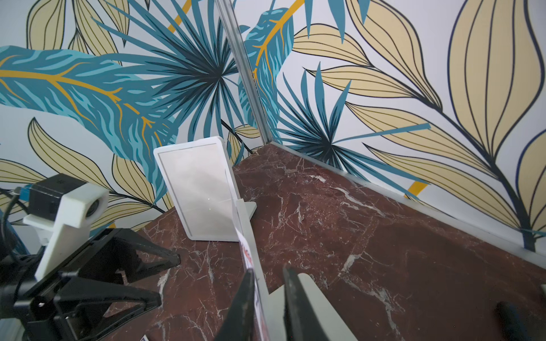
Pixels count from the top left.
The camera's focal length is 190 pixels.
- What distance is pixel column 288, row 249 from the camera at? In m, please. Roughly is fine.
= 0.38
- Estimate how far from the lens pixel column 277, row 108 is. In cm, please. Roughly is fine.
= 63
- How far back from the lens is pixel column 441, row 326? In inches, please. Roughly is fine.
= 9
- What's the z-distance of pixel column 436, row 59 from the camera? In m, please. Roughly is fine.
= 0.27
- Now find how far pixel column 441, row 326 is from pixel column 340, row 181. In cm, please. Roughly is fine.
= 28
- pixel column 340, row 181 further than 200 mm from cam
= Yep
